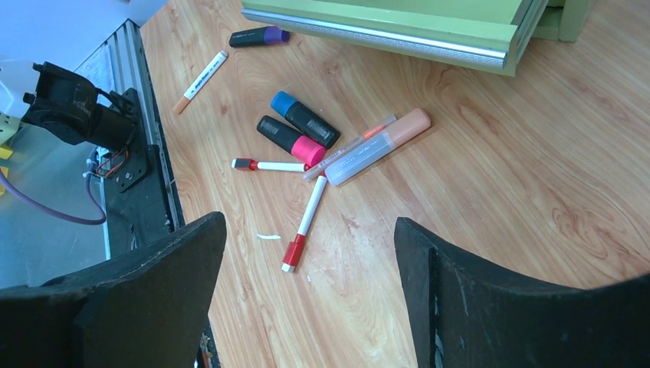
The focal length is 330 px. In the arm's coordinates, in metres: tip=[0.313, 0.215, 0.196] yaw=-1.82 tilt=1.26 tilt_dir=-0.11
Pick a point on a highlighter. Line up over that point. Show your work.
Highlighter: pixel (400, 132)
Spot straight below the gripper: (396, 263)
Error right in the picture ≈ 0.019 m
Error up in the picture ≈ 0.124 m
Picture right, in the arm's axes = (cos(yaw), sin(yaw)) = (cos(-1.82), sin(-1.82)) = (-0.247, -0.969)
Picture up, in the arm's axes = (-sin(yaw), cos(yaw)) = (0.969, -0.247)
Move = error right × picture right + error up × picture up = 0.019 × (-0.247, -0.969) + 0.124 × (0.969, -0.247) = (0.115, -0.049) m
Goal = tip + move = (0.313, 0.215) + (0.115, -0.049) = (0.428, 0.166) m
Distance to move = √(0.115² + (-0.049)²) = 0.125 m
Lined up already (within 0.02 m)? 0.125 ≥ 0.02, so no
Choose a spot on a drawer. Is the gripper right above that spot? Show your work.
Drawer: pixel (470, 34)
Spot straight below the gripper: (396, 263)
Error right in the picture ≈ 0.085 m
Error up in the picture ≈ 0.117 m
Picture right, in the arm's axes = (cos(yaw), sin(yaw)) = (cos(-1.82), sin(-1.82)) = (-0.247, -0.969)
Picture up, in the arm's axes = (-sin(yaw), cos(yaw)) = (0.969, -0.247)
Move = error right × picture right + error up × picture up = 0.085 × (-0.247, -0.969) + 0.117 × (0.969, -0.247) = (0.092, -0.111) m
Goal = tip + move = (0.313, 0.215) + (0.092, -0.111) = (0.405, 0.104) m
Distance to move = √(0.092² + (-0.111)²) = 0.144 m
Lined up (within 0.02 m)? 0.144 ≥ 0.02, so no
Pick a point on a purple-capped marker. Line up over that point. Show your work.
Purple-capped marker: pixel (263, 36)
Spot straight below the gripper: (396, 263)
Error right in the picture ≈ -0.156 m
Error up in the picture ≈ 0.318 m
Picture right, in the arm's axes = (cos(yaw), sin(yaw)) = (cos(-1.82), sin(-1.82)) = (-0.247, -0.969)
Picture up, in the arm's axes = (-sin(yaw), cos(yaw)) = (0.969, -0.247)
Move = error right × picture right + error up × picture up = -0.156 × (-0.247, -0.969) + 0.318 × (0.969, -0.247) = (0.347, 0.073) m
Goal = tip + move = (0.313, 0.215) + (0.347, 0.073) = (0.660, 0.288) m
Distance to move = √(0.347² + 0.073²) = 0.355 m
Lined up already (within 0.02 m)? 0.355 ≥ 0.02, so no
